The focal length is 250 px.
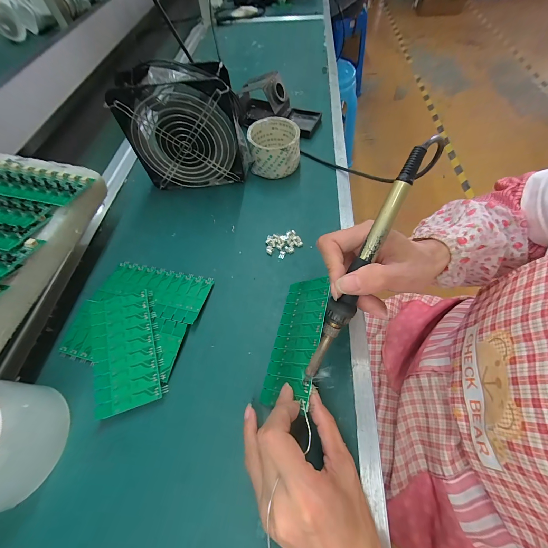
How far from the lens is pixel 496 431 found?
0.702ft

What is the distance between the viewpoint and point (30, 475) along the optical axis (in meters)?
0.221

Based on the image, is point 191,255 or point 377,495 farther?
point 191,255

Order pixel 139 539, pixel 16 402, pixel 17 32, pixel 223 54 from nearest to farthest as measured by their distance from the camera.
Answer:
pixel 139 539 < pixel 16 402 < pixel 223 54 < pixel 17 32

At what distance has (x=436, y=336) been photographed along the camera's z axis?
38.2 cm

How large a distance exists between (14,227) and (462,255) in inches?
17.49

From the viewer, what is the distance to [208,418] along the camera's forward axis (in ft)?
0.817

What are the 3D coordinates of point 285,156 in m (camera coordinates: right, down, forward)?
(0.019, -0.183, 0.390)

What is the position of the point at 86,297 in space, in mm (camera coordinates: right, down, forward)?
(-235, 30, 314)

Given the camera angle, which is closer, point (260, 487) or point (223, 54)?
point (260, 487)

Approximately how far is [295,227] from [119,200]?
0.303 m

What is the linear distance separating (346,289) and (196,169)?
324 mm

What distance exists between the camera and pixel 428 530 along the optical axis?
323 millimetres

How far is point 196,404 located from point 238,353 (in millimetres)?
64

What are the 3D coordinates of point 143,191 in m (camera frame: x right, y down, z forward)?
(-0.225, -0.143, 0.433)

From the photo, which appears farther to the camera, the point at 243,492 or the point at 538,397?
the point at 243,492

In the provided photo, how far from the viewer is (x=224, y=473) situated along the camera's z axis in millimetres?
227

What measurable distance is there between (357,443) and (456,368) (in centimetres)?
14.5

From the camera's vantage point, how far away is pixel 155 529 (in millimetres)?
209

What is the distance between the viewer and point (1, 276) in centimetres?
22.8

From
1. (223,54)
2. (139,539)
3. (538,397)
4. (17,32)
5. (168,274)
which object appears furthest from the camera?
(17,32)

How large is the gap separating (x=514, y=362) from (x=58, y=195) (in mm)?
487

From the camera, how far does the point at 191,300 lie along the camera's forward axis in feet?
1.002
